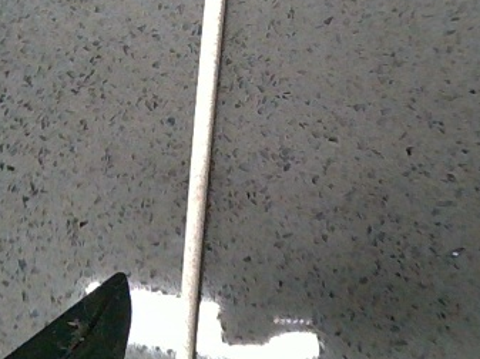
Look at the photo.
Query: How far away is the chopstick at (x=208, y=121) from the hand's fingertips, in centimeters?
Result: 10.9
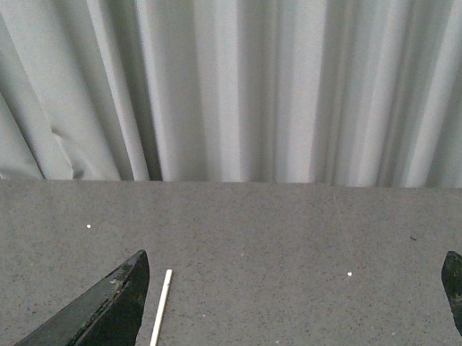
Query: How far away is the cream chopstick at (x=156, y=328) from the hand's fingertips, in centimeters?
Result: 36.1
